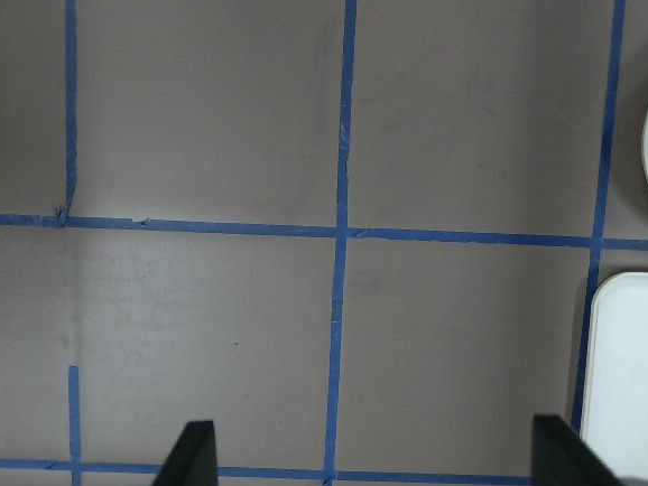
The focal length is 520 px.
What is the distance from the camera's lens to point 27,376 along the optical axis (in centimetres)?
49.8

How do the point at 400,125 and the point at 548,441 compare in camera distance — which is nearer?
the point at 548,441

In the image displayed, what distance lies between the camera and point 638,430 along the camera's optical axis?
1.652ft

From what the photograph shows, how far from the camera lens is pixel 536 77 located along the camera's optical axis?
463 millimetres

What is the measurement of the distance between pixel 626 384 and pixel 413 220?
26.3 cm

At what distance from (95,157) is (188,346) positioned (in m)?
0.193

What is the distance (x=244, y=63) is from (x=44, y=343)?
32.1 centimetres

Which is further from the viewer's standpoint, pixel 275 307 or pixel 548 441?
pixel 275 307

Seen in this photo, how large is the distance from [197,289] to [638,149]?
0.426 metres

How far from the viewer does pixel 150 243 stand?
48.2cm

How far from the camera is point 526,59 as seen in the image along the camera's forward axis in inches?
18.17

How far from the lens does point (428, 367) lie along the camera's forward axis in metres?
0.498

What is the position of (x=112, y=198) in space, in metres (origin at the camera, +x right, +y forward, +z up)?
(-0.192, 0.477, 0.040)

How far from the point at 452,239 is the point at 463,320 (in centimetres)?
7.9

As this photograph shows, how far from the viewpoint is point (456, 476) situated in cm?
51.1

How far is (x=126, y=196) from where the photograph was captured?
1.563 ft

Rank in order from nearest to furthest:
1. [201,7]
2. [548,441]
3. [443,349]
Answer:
[548,441], [201,7], [443,349]

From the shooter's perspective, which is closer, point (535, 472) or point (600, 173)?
point (535, 472)

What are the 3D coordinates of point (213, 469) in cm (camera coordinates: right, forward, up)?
(-3.1, 14.5, -6.3)

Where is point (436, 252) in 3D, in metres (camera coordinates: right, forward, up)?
(0.105, 0.484, -0.009)

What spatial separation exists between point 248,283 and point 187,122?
156 mm

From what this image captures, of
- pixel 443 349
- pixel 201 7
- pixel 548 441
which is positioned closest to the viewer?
pixel 548 441

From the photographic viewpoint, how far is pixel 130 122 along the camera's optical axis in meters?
0.468
